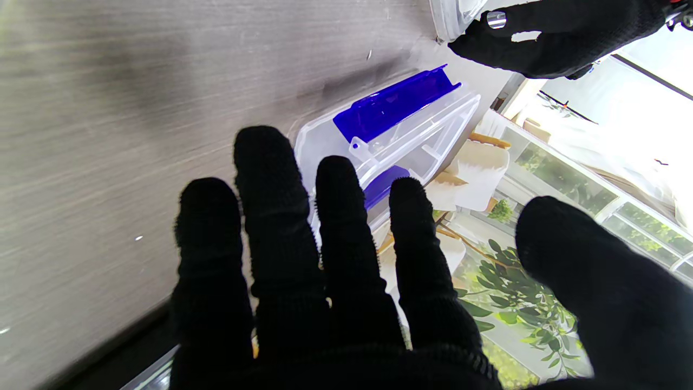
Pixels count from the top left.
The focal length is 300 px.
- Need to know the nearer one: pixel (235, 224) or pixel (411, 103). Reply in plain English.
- When pixel (235, 224) and pixel (411, 103) are compared by distance to the camera, the closer is pixel (235, 224).
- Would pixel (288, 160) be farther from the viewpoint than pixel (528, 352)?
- no
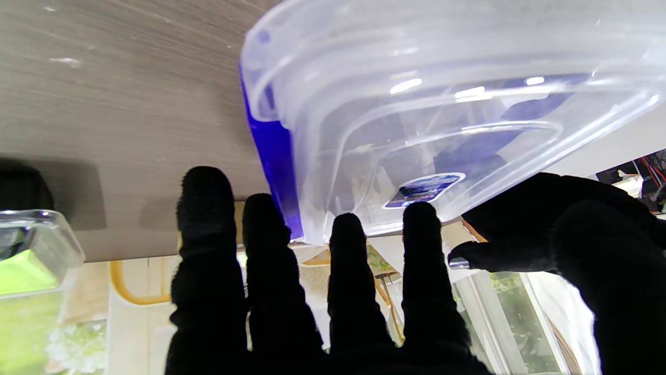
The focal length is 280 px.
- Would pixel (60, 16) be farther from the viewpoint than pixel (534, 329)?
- no
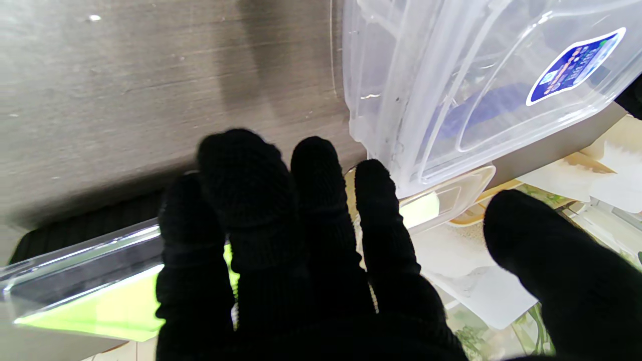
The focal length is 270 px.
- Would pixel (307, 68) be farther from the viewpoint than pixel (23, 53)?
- yes
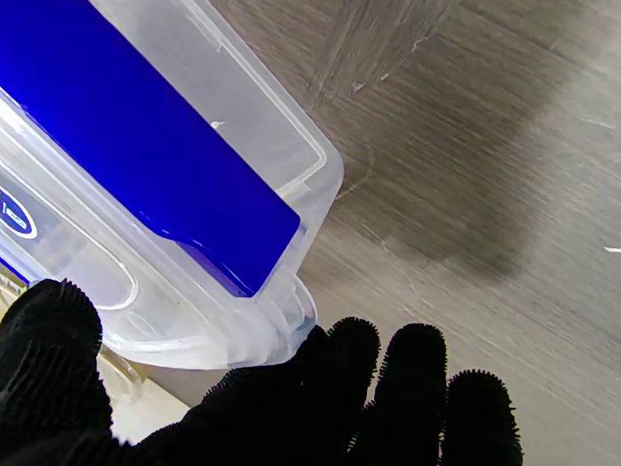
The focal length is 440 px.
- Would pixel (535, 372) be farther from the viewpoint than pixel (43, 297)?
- yes
